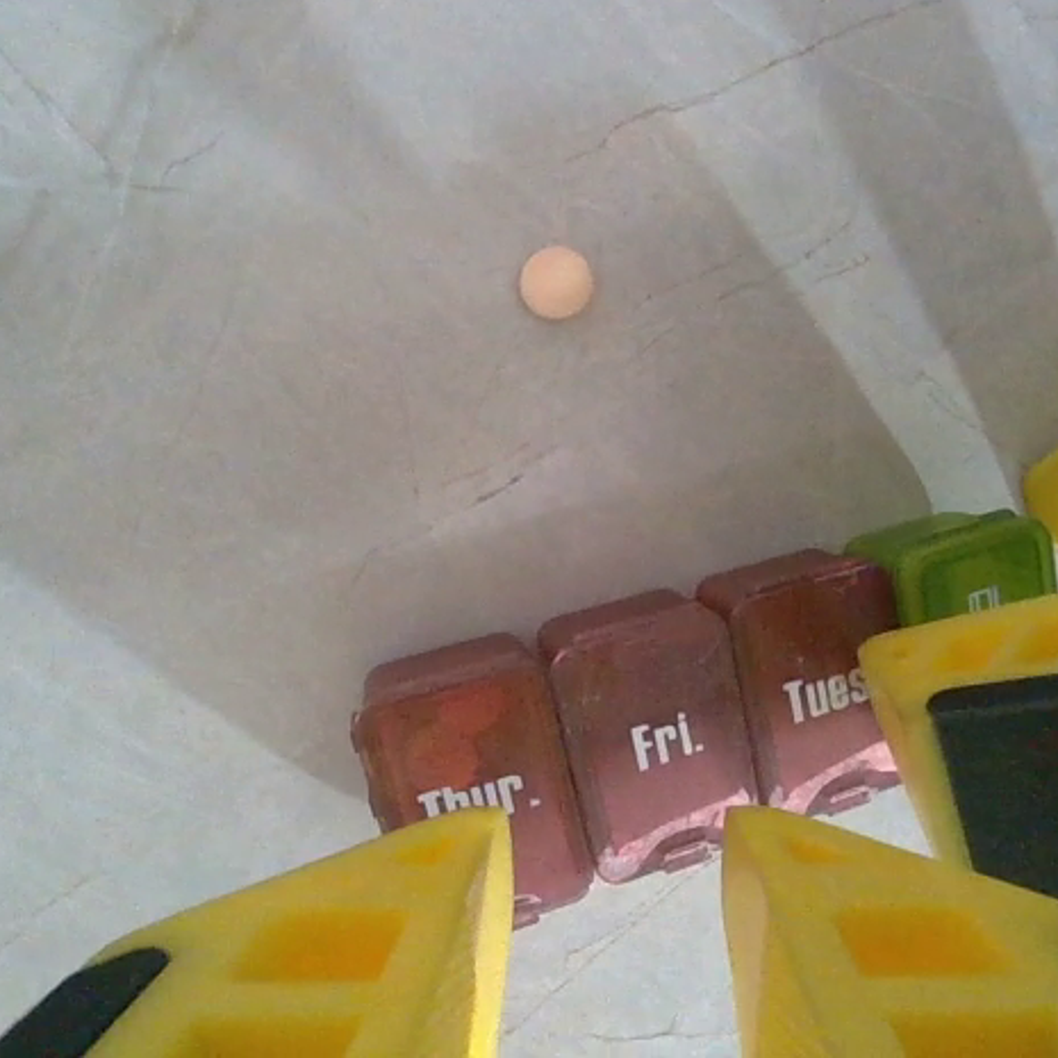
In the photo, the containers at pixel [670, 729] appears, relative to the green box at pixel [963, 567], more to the left.
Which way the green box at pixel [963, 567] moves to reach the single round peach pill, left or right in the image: left.
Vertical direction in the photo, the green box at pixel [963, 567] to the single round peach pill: up.
